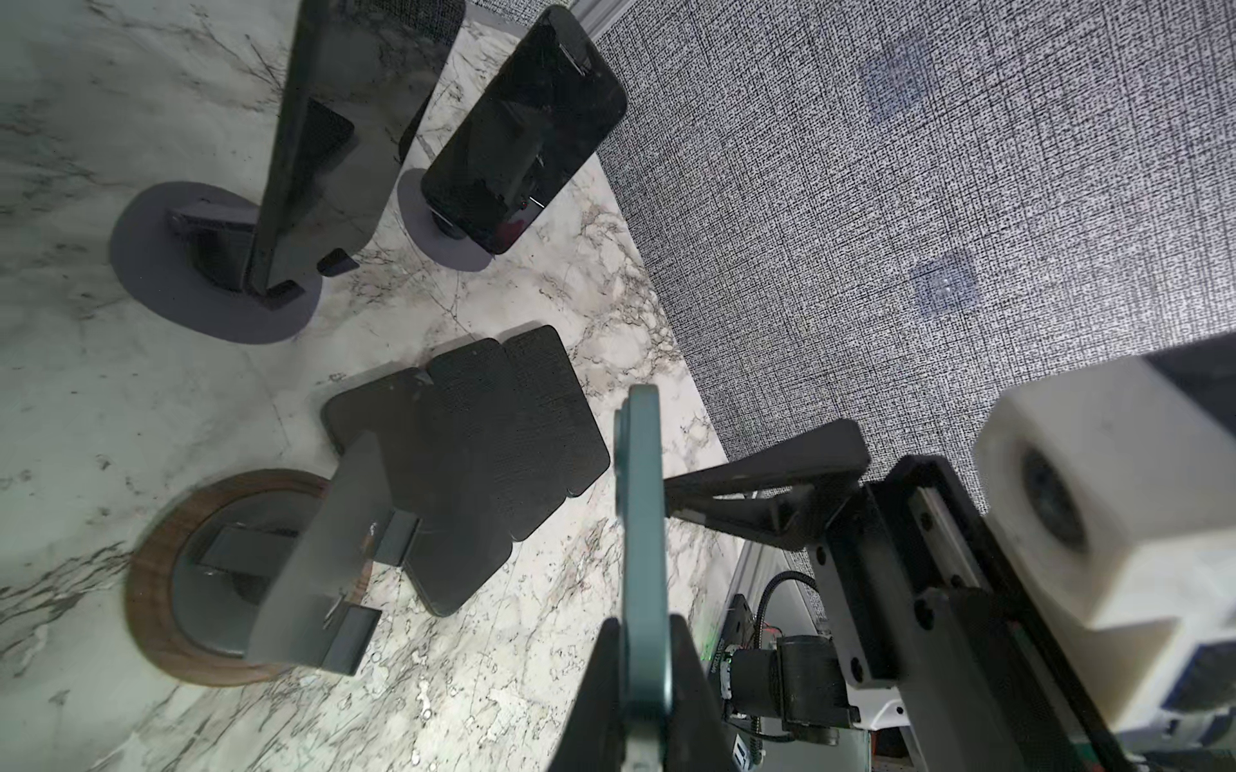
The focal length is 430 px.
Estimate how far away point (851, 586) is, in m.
0.166
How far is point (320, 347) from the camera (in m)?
0.262
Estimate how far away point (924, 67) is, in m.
0.480
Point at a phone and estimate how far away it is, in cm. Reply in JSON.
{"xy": [551, 105], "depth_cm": 28.2}
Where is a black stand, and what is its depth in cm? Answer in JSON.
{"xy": [182, 234], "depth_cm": 22.3}
